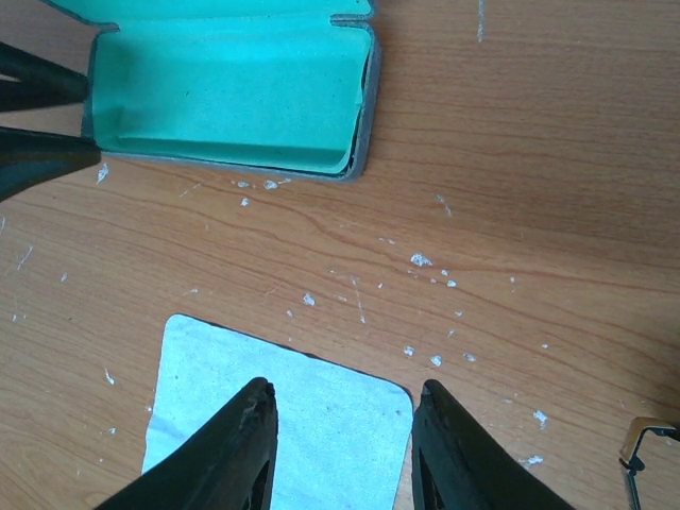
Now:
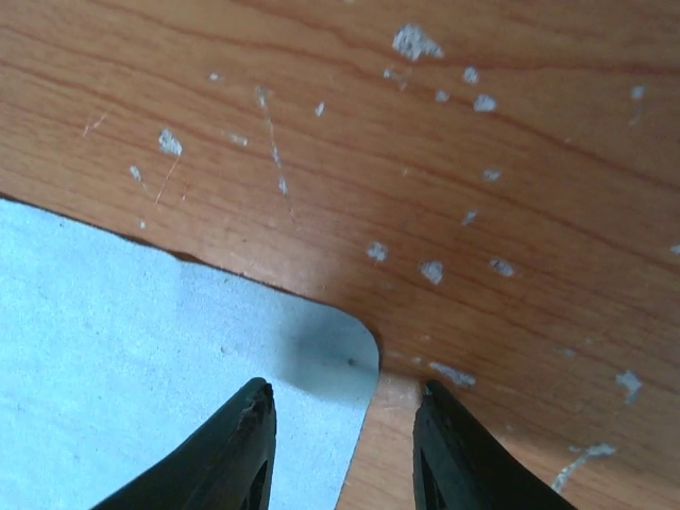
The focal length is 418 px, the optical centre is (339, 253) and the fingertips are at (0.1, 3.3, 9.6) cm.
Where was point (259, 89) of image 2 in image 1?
[352, 277]
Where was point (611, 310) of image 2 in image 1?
[522, 377]
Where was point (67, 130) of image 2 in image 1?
[257, 293]
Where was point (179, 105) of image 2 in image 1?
[314, 283]
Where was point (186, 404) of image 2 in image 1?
[303, 444]
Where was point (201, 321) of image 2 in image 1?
[316, 391]
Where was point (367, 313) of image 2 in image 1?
[404, 384]
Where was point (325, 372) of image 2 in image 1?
[384, 419]
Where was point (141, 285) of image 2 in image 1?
[285, 372]
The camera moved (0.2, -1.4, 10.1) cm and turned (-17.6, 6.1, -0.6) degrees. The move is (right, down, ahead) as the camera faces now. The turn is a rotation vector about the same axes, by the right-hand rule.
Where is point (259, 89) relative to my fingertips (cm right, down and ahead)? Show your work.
In image 1: (352, 277)
Lens distortion: small
Without the rotation = (352, 277) rotated by (17.6, -6.1, 0.6) degrees = (307, 146)
Parallax in y = 146 - 89 = 57 px
Pixels from centre = 146 - 253 = -107 px
Depth = (focal length * move down - pixels from centre * move ahead) / parallax = (418 * (-1.4) - (-107) * 10.1) / 57 = (-585.2 - (-1080.7)) / 57 = 495.5 / 57 = 8.7 cm
Right of the camera = (x - centre x) * depth / focal length = (259 - 339) * 8.7 / 418 = -1.7 cm
Down from the camera = (y - centre y) * depth / focal length = (89 - 253) * 8.7 / 418 = -3.4 cm
From the fingertips = (right, down, depth) - fingertips = (-1.7, -3.4, 8.7) - (0.1, 3.3, 9.6) = (-1.8, -6.7, -0.9) cm
Between the fingers? no
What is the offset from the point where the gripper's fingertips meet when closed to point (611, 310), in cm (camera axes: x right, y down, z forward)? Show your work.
In image 1: (522, 377)
Lens distortion: small
Without the rotation = (522, 377) rotated by (17.6, -6.1, 0.6) degrees = (464, 244)
Parallax in x = 464 - 611 = -147 px
Pixels from centre = 464 - 339 = 125 px
Depth = (focal length * move right - pixels from centre * move ahead) / parallax = (418 * 0.2 - 125 * 10.1) / (-147) = (83.6 - 1262.5) / (-147) = -1178.9 / (-147) = 8.0 cm
Right of the camera = (x - centre x) * depth / focal length = (611 - 339) * 8.0 / 418 = 5.2 cm
Down from the camera = (y - centre y) * depth / focal length = (310 - 253) * 8.0 / 418 = 1.1 cm
From the fingertips = (right, down, depth) - fingertips = (5.2, 1.1, 8.0) - (0.1, 3.3, 9.6) = (5.1, -2.2, -1.6) cm
Between the fingers? no
